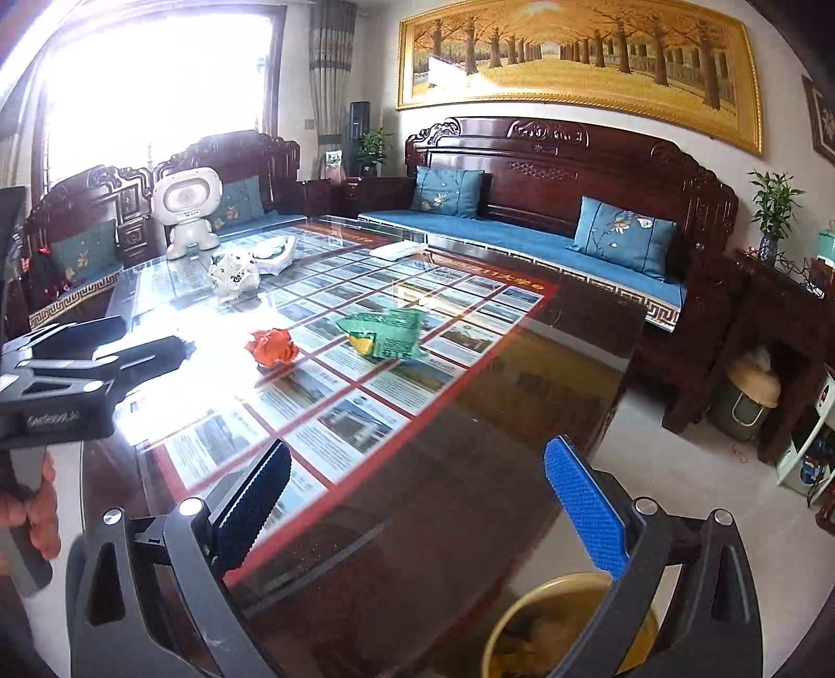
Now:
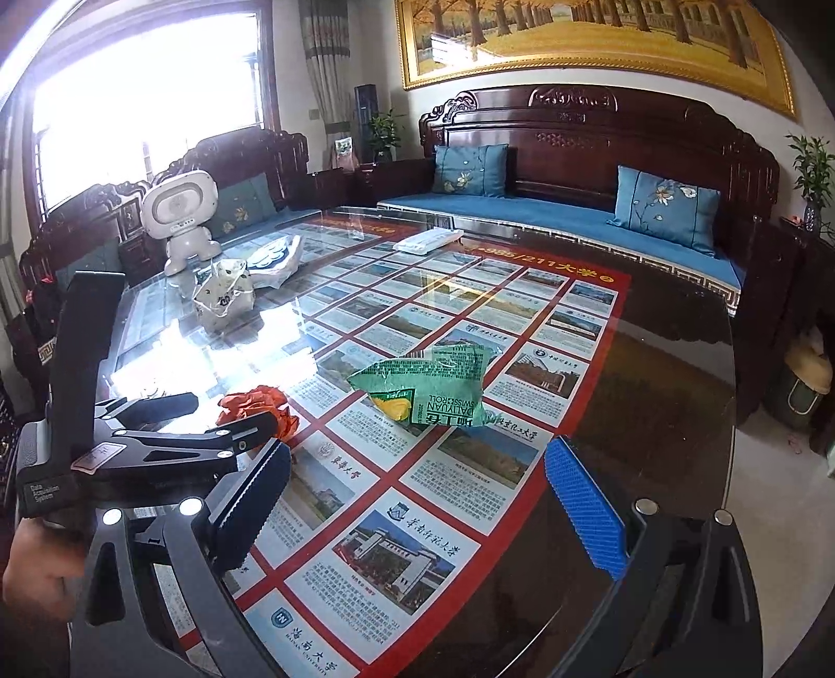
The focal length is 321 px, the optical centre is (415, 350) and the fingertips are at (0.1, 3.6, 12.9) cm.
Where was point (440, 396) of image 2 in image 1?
[392, 338]
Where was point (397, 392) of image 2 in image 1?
[365, 333]
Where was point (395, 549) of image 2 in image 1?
[356, 419]
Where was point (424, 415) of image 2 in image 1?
[381, 350]
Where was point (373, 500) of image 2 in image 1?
[345, 395]
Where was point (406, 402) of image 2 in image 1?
[370, 342]
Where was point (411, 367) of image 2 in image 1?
[376, 318]
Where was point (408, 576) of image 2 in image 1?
[363, 433]
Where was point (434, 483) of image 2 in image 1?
[384, 387]
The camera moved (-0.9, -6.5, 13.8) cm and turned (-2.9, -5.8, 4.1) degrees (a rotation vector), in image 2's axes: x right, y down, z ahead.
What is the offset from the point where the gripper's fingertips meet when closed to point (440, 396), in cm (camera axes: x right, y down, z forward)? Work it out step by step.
Same point in image 1: (392, 338)
Lens distortion: small
With the camera's turn undone = (392, 338) rotated by (2.9, 5.8, -4.1) degrees = (423, 322)
Parallax in y = 322 - 396 = -74 px
Pixels from centre = 322 - 350 = -28 px
Depth = (focal length * move down - pixels from centre * move ahead) / parallax = (321 * (-6.5) - (-28) * 13.8) / (-74) = (-2086.5 - (-386.4)) / (-74) = -1700.1 / (-74) = 23.0 cm
Right of the camera = (x - centre x) * depth / focal length = (440 - 415) * 23.0 / 321 = 1.8 cm
Down from the camera = (y - centre y) * depth / focal length = (396 - 350) * 23.0 / 321 = 3.3 cm
Offset = (right, down, depth) - fingertips = (1.8, 3.3, 23.0) - (0.1, 3.6, 12.9) = (1.7, -0.3, 10.1) cm
If I closed now, would that point be between the fingertips? no
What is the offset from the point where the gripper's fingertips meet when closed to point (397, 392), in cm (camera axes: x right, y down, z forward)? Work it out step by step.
Same point in image 1: (365, 333)
Lens distortion: small
With the camera's turn undone = (365, 333) rotated by (2.9, 5.8, -4.1) degrees = (396, 319)
Parallax in y = 319 - 392 = -73 px
Pixels from centre = 319 - 350 = -31 px
Depth = (focal length * move down - pixels from centre * move ahead) / parallax = (321 * (-6.5) - (-31) * 13.8) / (-73) = (-2086.5 - (-427.8)) / (-73) = -1658.7 / (-73) = 22.7 cm
Right of the camera = (x - centre x) * depth / focal length = (397 - 415) * 22.7 / 321 = -1.3 cm
Down from the camera = (y - centre y) * depth / focal length = (392 - 350) * 22.7 / 321 = 3.0 cm
Offset = (right, down, depth) - fingertips = (-1.3, 3.0, 22.7) - (0.1, 3.6, 12.9) = (-1.4, -0.6, 9.8) cm
If I closed now, would that point be between the fingertips? no
